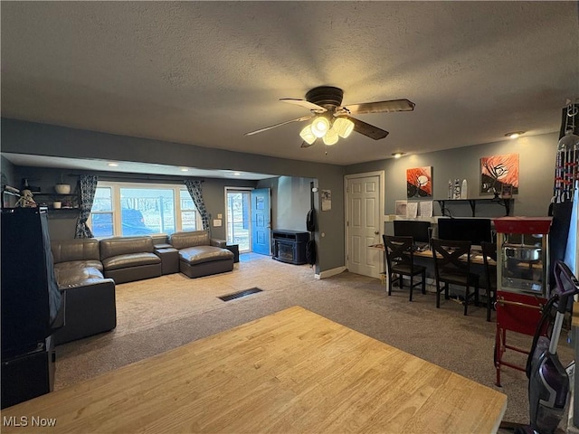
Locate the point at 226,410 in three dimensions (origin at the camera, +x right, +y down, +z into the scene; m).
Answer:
(-0.23, 0.71, 0.94)

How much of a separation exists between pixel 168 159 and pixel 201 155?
454 millimetres

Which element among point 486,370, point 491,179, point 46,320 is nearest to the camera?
point 46,320

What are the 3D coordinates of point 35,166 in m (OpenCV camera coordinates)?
(-4.85, -0.96, 4.93)

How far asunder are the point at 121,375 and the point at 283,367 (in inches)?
28.0

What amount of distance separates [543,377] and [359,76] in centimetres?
193

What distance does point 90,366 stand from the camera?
8.09 ft

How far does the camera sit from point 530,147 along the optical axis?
3412 mm

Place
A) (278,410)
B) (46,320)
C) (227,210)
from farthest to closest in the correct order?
(227,210) > (46,320) > (278,410)

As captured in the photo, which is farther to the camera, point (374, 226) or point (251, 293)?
point (374, 226)

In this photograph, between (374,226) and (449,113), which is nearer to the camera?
(449,113)

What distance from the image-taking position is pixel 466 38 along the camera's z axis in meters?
1.35

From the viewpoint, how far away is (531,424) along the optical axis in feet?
4.33

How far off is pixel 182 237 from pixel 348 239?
155 inches

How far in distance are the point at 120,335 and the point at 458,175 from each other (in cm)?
517

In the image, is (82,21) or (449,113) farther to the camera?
(449,113)

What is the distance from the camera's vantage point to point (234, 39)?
1.32 m

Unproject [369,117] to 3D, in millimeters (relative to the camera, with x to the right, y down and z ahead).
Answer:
(779, -964, 2512)

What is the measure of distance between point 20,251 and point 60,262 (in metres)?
4.44

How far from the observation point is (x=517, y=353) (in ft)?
8.34

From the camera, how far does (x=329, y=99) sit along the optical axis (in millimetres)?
1889

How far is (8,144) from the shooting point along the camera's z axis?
240 centimetres

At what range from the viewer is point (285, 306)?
151 inches
